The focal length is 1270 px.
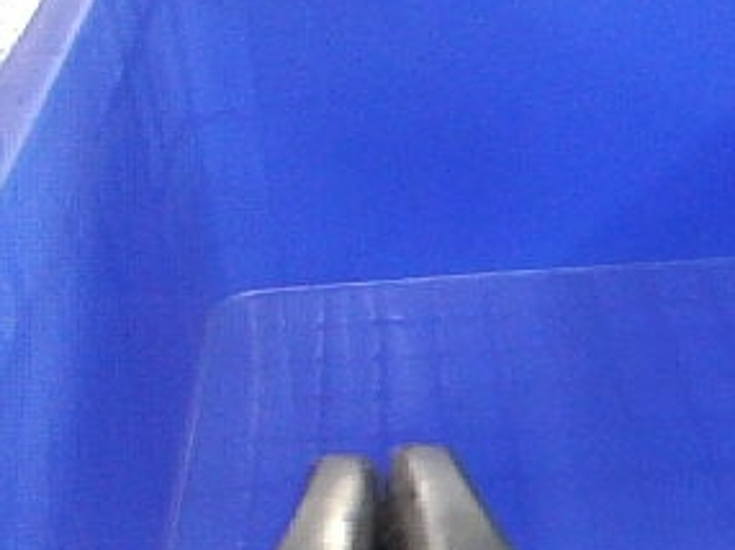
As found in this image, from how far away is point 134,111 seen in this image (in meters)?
0.391

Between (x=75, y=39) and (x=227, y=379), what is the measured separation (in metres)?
0.167

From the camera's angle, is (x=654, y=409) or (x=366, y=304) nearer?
(x=654, y=409)

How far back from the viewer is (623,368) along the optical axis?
17.70 inches

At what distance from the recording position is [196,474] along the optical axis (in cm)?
41.5

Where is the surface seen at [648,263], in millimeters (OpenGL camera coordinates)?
(110, 5, -495)

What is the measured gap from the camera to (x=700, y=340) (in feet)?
1.509

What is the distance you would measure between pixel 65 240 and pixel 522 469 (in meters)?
0.176

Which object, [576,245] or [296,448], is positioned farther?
[576,245]

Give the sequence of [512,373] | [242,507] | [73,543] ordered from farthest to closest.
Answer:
[512,373] → [242,507] → [73,543]

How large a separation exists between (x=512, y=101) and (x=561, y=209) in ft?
0.164

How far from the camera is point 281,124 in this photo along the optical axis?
0.460 m

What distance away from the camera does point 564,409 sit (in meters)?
0.433

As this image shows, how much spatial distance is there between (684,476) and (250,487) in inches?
5.38

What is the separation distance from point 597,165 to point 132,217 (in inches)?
7.24

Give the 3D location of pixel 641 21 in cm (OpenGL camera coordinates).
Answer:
(9.5, 8.8, -43.9)

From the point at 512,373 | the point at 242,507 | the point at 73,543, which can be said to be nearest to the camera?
the point at 73,543

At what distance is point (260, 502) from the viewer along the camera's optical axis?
1.321 ft

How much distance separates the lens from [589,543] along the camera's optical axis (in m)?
0.380

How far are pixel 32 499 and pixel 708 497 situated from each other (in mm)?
216

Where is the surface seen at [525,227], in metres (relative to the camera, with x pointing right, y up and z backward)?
(0.061, 0.018, -0.486)

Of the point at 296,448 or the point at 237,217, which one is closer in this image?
the point at 296,448

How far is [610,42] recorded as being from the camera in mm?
444
